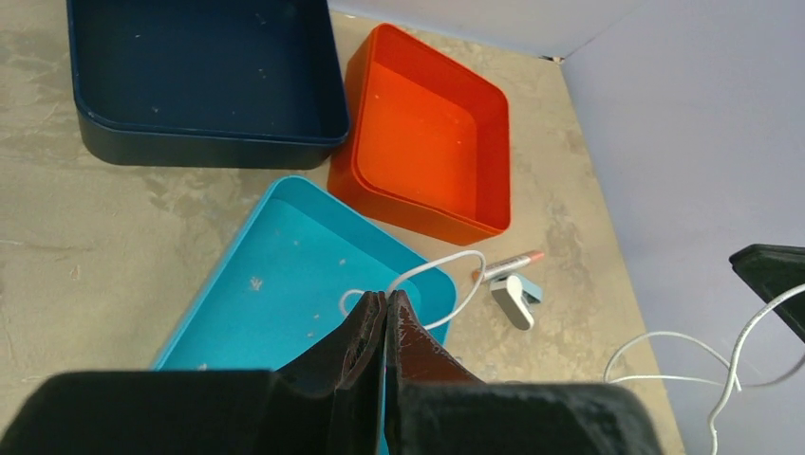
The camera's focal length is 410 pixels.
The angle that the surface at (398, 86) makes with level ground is 2°.
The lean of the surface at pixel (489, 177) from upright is 4°.
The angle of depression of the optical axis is 53°.
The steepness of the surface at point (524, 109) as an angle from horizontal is 0°.
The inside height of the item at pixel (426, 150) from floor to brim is 2.2 inches.
